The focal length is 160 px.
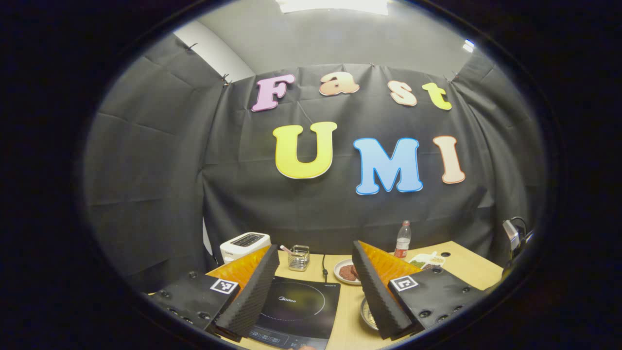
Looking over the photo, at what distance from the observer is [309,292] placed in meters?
0.345

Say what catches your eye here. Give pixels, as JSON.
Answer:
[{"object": "pot", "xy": [366, 315]}, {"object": "wooden table", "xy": [467, 267]}]

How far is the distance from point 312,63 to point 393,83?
1795 mm

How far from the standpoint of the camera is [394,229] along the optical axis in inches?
25.85

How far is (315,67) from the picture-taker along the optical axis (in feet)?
2.893

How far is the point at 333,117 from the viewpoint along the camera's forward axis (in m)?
0.791

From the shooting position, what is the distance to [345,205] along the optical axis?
73.4 cm

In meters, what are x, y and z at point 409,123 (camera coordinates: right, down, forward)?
(0.554, -0.354, 0.699)

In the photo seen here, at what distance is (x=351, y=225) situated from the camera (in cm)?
71.6

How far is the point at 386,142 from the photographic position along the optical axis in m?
0.721

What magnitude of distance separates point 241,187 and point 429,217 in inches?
41.08

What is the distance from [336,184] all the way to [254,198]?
442mm

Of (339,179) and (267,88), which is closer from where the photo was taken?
(339,179)

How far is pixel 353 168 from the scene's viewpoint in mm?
744

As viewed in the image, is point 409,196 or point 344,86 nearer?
point 409,196

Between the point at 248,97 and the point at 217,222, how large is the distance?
3.229ft

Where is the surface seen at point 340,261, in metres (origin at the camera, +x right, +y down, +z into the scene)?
(0.129, 0.420, 0.590)

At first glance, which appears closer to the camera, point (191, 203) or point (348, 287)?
point (348, 287)
